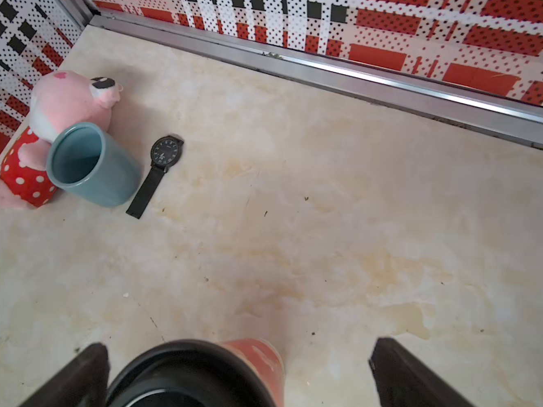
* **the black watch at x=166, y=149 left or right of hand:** left
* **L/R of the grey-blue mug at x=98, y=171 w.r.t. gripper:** left
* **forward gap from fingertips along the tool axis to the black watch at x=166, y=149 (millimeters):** 292
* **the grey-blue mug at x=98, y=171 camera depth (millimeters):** 294
